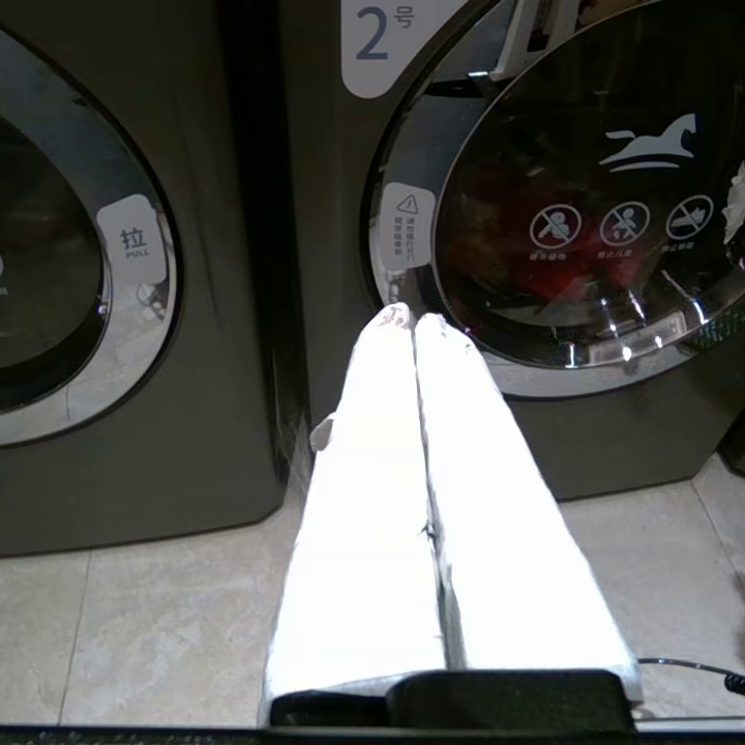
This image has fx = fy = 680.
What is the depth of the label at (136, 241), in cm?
68.0
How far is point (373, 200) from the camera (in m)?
0.66
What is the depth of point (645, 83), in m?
0.61
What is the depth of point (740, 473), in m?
1.16
